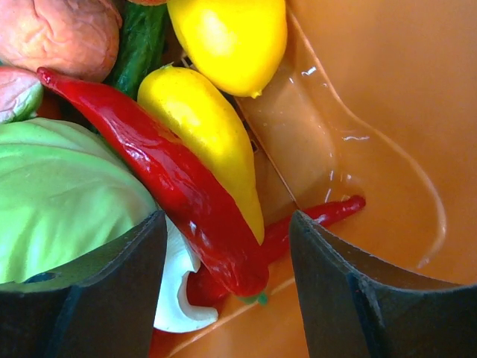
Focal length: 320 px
Operator: Could you estimate how far the green cabbage at (29, 194) is from the fingertips of the gripper? Answer in inches. Tell me briefly.
Robot: I'd put it at 3.1in.
Operator: How far apart sideways are the gripper tips and the orange bin at (398, 115), and in what direction? Answer in inches. Tell me briefly.
Robot: My estimate is 3.1in to the right.
Operator: Looking at the image, how far left or right of the fingertips is the red chili pepper at (207, 292)? Answer in inches. Tell me briefly.
Robot: Maybe 0.5in to the left.
Operator: Along the approach direction, how far is the orange bin at (398, 115) past the fingertips? Answer in inches. Tell me briefly.
Robot: Around 1.4in to go.
